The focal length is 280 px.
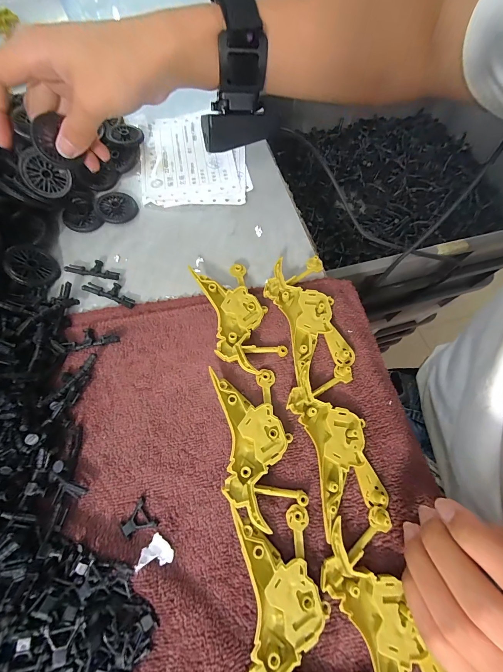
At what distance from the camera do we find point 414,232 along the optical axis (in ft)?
1.427

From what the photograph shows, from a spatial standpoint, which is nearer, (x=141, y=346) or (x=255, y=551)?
(x=255, y=551)

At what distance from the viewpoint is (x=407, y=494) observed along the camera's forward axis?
18.9 cm

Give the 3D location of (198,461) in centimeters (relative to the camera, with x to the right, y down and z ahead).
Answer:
(-3.7, 8.7, 19.7)

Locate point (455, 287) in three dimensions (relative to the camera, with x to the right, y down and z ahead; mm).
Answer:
(377, -89, 525)

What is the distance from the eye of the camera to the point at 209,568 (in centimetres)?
17.4

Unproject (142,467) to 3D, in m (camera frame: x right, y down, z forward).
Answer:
(-0.075, 0.090, 0.195)

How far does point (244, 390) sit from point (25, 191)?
0.259 m

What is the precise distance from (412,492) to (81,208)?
0.370 meters

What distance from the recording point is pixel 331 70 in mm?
228

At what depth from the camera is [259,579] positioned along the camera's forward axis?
0.166 meters

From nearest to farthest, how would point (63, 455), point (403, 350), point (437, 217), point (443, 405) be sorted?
point (63, 455), point (443, 405), point (437, 217), point (403, 350)

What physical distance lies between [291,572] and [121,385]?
0.549 ft

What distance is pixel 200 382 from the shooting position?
21.9 centimetres

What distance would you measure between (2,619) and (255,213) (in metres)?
0.331

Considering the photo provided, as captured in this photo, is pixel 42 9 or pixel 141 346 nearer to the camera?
pixel 141 346

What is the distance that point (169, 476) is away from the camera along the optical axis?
7.58 inches

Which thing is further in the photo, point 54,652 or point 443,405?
point 443,405

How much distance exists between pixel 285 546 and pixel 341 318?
165mm

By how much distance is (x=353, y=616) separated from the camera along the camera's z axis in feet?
0.517

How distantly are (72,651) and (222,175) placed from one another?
37.7cm

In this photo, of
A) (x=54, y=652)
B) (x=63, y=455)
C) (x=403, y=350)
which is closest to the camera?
(x=54, y=652)

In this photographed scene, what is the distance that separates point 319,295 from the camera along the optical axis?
232 millimetres
